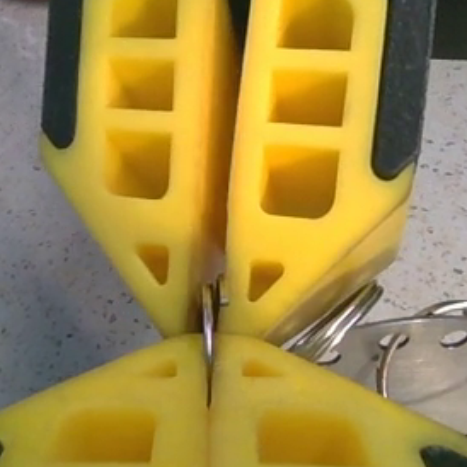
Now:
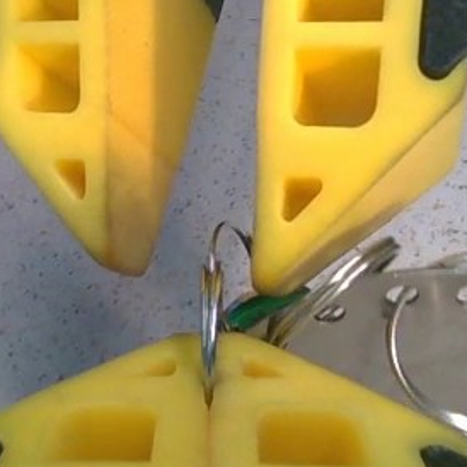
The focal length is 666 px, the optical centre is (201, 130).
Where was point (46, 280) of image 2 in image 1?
out of view
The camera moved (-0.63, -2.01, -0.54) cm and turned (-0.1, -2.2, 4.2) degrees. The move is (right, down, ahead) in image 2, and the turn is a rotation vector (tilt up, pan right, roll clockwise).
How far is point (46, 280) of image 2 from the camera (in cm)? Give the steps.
Match in image 1: out of view, so can't triangulate
Depth: about 37.4 cm
